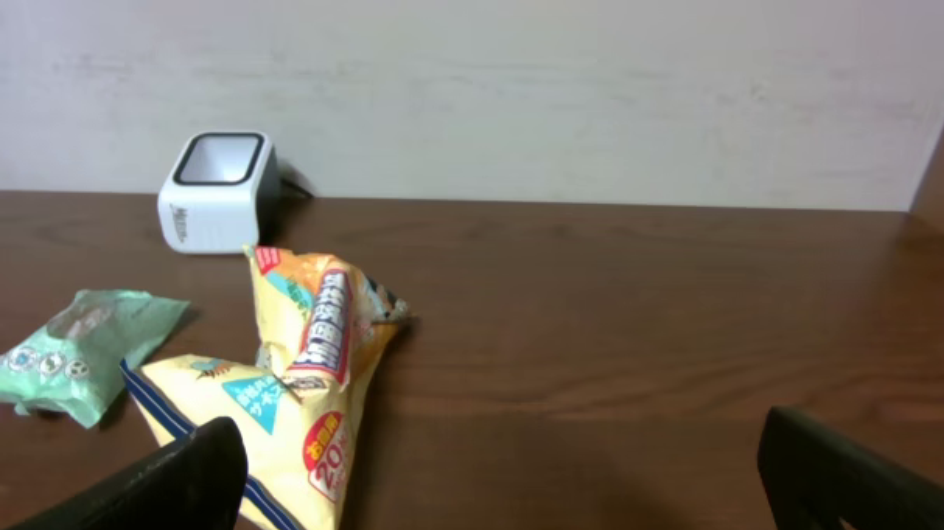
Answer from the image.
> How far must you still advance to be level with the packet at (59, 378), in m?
0.164
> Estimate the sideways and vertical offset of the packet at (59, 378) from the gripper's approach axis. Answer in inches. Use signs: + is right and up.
(-9.9, -4.0)
